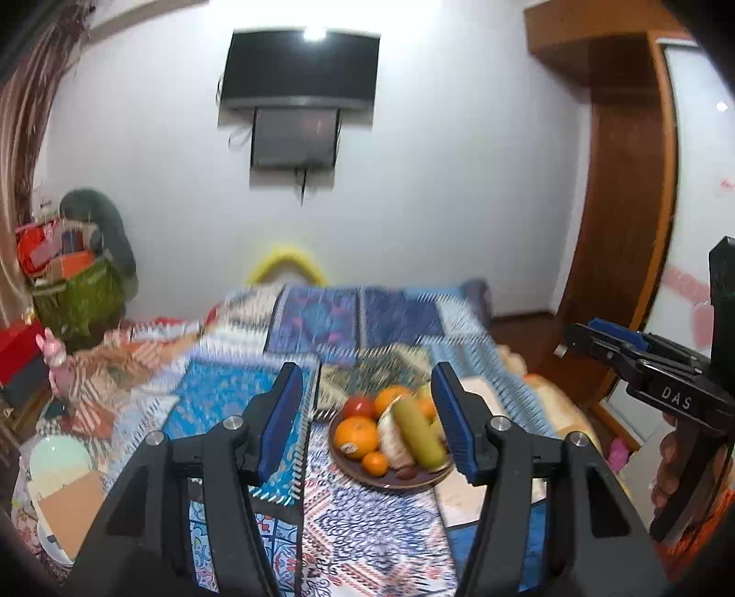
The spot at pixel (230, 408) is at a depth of 14.1 in.
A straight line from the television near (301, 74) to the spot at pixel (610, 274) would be 86.2 in long.
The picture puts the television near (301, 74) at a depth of 37.3 in.
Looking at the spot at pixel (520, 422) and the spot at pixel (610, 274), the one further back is the spot at pixel (610, 274).
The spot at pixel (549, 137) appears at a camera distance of 55.5 in.
